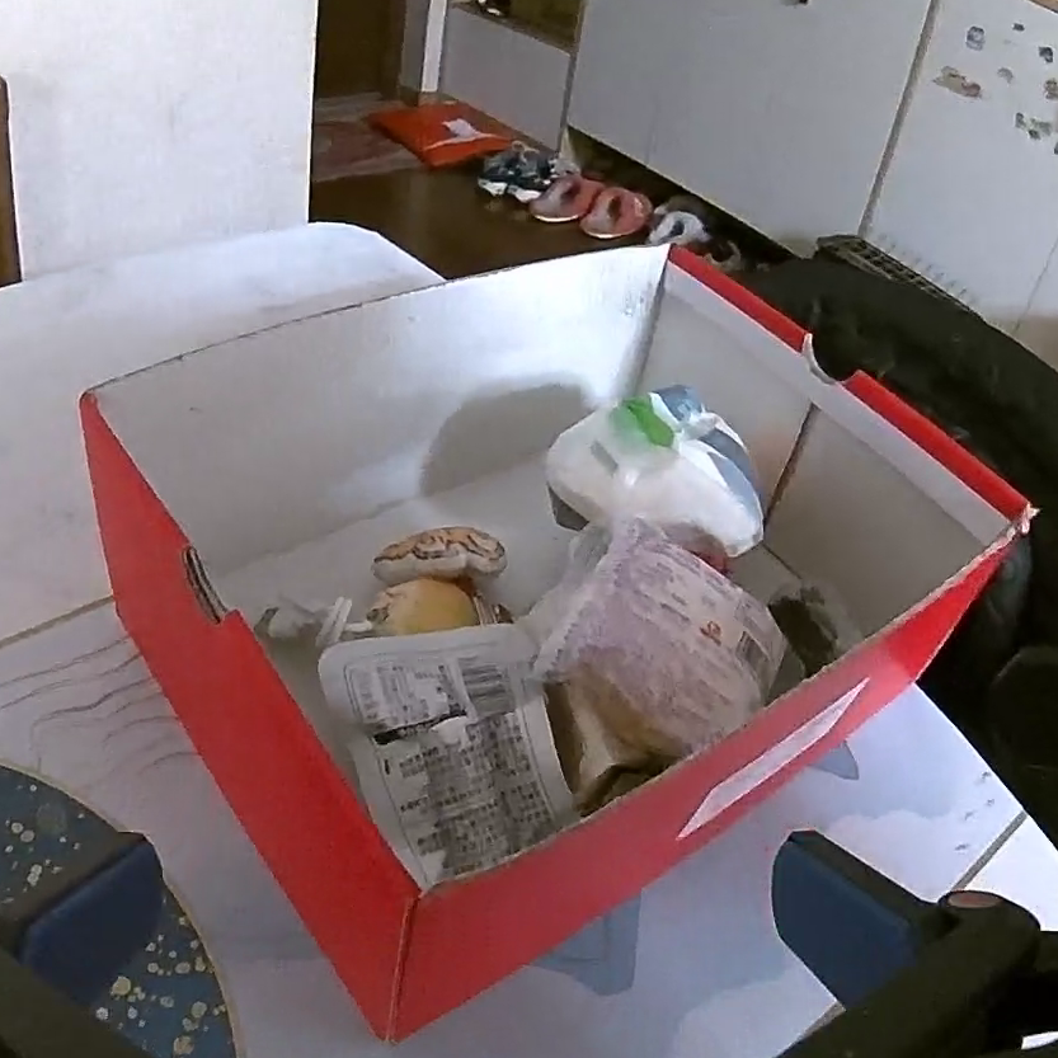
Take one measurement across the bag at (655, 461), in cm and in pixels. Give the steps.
True size ≈ 7.6 cm
Edges: (558, 438), (755, 485)
Size in the image = sqrt((755 - 558)^2 + (485 - 438)^2) = 203 px
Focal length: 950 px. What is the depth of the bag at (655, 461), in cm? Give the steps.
Depth = focal length * true size / size in the image = 950 * 7.6 / 203 = 35.6 cm
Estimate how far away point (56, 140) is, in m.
1.014
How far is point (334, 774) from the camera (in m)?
0.206
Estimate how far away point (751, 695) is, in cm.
28.5
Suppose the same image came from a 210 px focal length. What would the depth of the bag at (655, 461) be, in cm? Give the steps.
Depth = focal length * true size / size in the image = 210 * 7.6 / 203 = 7.9 cm
